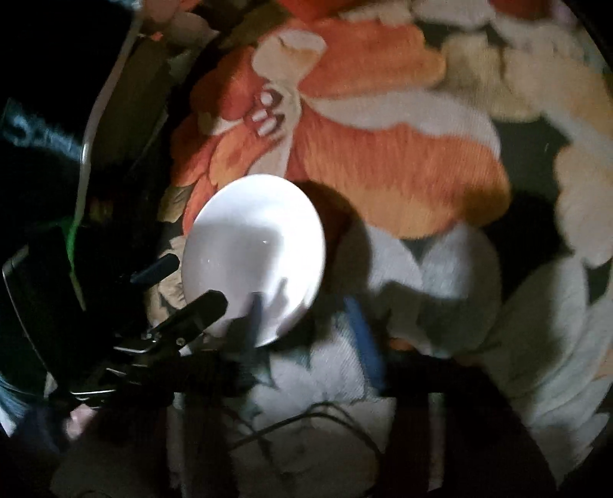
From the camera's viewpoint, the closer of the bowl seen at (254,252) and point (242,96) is the bowl seen at (254,252).
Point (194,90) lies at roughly 0.281m from the camera.
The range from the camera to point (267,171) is 0.200m.
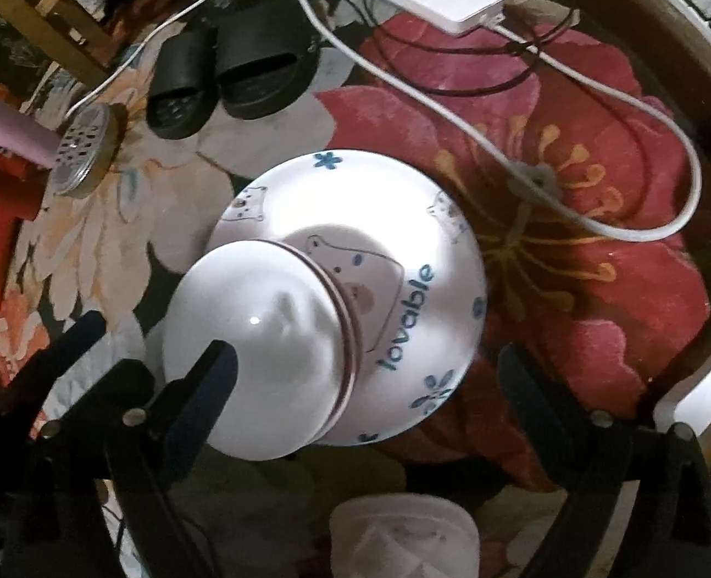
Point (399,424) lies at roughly 0.184m from the camera.
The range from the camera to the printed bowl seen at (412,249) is 0.219m.
